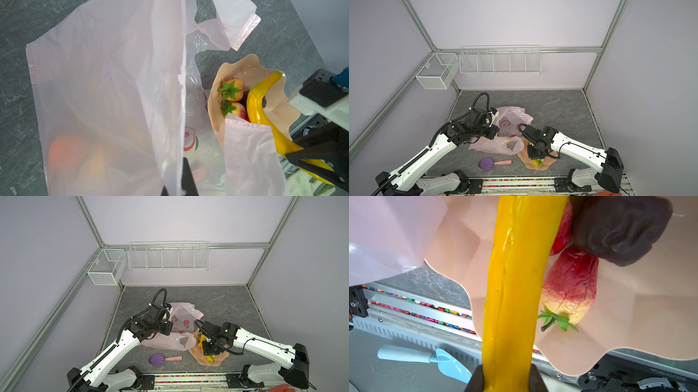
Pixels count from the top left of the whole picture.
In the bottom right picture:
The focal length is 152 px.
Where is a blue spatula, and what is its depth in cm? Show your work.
Pixel: (424, 358)
Opposite edges: (382, 345), (468, 370)
Span in the image = √((468 − 382)² + (370 − 345)²) = 90 px
Actual span ≈ 18.0 cm
Depth = focal length × actual span ÷ span in the image = 152 × 18.0 ÷ 90 = 30.4 cm
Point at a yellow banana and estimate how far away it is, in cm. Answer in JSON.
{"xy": [519, 274], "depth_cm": 7.4}
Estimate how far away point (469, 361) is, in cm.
29.5
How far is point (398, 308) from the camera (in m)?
0.285
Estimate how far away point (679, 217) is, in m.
0.117
